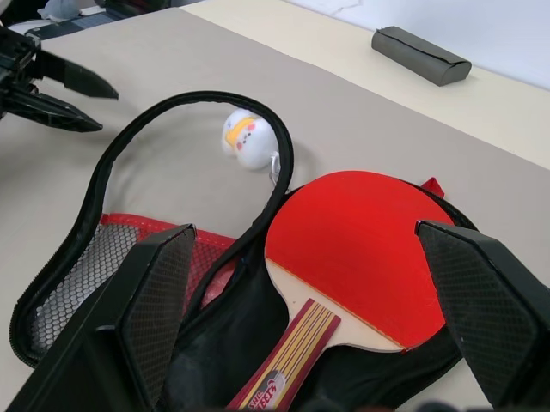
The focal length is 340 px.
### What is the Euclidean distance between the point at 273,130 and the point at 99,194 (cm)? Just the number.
16.5

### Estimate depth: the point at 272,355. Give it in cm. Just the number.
19.6

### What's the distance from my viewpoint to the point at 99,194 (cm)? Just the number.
28.3

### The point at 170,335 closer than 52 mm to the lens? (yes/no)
no

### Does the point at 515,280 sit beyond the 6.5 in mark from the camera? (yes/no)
no

